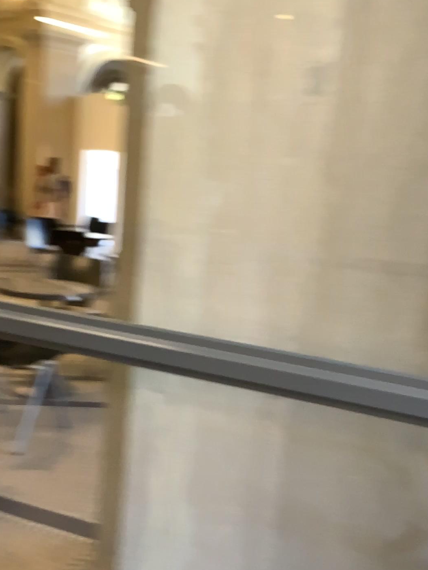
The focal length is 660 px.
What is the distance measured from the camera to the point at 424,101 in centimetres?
142

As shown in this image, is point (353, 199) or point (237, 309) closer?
point (353, 199)

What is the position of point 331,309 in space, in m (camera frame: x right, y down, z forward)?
(0.28, 0.06, 1.54)

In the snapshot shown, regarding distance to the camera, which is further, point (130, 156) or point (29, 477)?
point (29, 477)

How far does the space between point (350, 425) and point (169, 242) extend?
635 millimetres

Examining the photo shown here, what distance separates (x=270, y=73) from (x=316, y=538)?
3.70 feet

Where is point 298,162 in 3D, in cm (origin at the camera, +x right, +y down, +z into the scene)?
(20, -28, 154)

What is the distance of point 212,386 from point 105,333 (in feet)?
1.46

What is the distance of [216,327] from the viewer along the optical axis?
1.65m

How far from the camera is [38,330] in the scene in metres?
1.37

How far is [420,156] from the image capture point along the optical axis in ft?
4.71

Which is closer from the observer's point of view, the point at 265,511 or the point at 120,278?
the point at 265,511

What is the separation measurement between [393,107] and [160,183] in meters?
0.59

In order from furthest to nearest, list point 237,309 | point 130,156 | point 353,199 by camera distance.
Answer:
point 130,156, point 237,309, point 353,199

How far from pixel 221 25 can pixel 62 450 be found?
255cm

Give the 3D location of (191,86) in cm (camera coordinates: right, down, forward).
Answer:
(-5, -48, 161)

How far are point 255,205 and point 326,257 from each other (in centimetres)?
21

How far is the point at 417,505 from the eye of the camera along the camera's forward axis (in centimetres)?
150

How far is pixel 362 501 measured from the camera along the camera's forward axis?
1.56m

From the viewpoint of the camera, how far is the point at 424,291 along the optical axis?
1456 millimetres

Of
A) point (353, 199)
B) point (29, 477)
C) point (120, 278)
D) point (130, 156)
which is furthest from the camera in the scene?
point (29, 477)

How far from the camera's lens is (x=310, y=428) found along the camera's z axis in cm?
158

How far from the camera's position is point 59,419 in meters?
3.88
